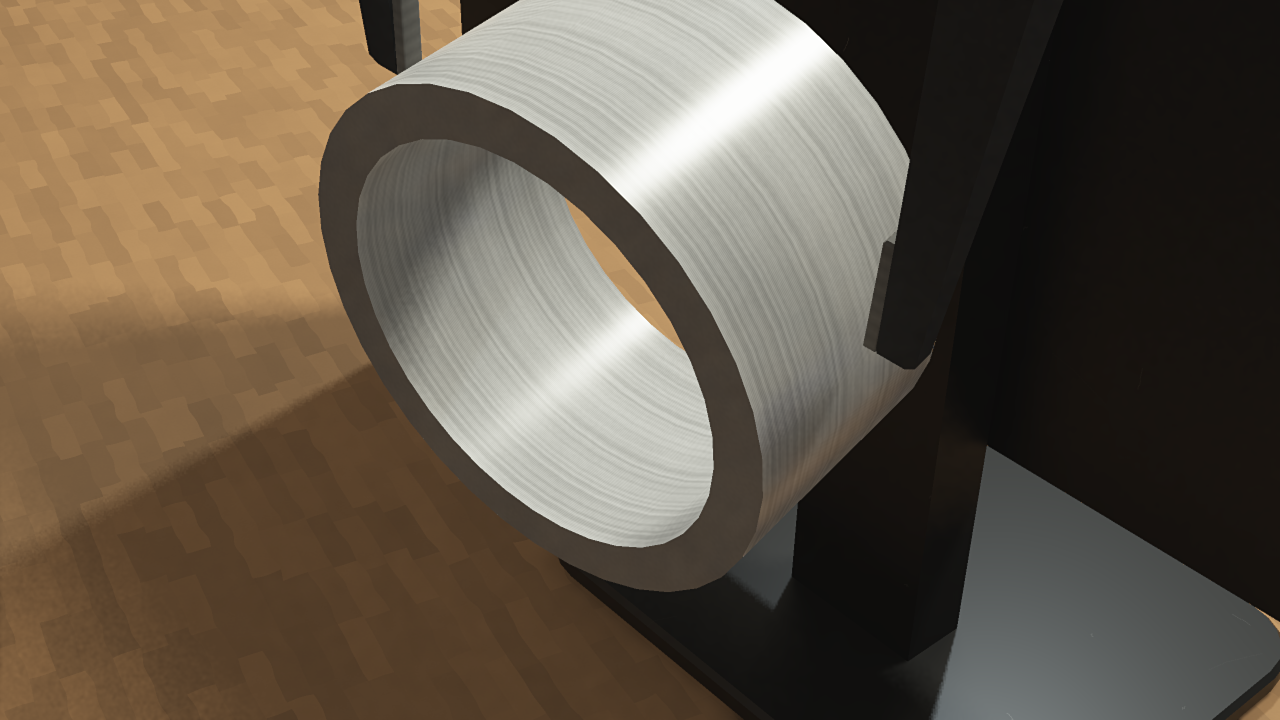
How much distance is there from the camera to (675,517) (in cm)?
28.0

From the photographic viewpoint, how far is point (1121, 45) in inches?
17.22

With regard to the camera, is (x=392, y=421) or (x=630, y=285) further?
(x=630, y=285)

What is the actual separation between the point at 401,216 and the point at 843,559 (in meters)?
0.314

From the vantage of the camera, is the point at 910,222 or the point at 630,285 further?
the point at 630,285

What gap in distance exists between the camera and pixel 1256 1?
1.322 feet

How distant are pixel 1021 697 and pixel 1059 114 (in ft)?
0.648

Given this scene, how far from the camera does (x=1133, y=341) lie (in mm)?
470

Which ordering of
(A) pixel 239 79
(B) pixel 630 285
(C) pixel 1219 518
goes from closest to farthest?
(C) pixel 1219 518, (B) pixel 630 285, (A) pixel 239 79

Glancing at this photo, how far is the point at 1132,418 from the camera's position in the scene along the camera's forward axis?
48.1 centimetres

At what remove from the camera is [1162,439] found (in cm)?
47.5

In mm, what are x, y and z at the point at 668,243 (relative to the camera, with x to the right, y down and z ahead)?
(4, -16, 228)

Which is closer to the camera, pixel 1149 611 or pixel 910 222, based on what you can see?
pixel 910 222

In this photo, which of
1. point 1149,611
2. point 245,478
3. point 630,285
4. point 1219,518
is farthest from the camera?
point 630,285

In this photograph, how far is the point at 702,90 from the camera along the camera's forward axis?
24.2 cm

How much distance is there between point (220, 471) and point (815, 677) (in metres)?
0.251

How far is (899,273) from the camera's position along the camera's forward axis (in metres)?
0.232

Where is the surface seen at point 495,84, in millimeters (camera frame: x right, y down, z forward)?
(-21, -39, 239)

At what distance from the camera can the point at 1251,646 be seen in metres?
0.569

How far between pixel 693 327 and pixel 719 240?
0.50 inches

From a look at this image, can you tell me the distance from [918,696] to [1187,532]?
0.112 meters

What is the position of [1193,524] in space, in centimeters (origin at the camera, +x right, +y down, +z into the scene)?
(15.8, 4.7, 47.8)

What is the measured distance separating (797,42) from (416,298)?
0.086 meters
